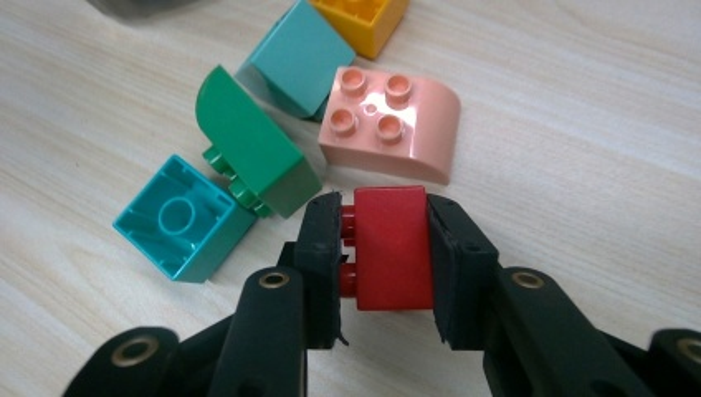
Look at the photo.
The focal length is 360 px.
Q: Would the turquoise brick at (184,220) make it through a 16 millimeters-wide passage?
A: No.
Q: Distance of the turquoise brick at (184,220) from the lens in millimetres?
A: 126 millimeters.
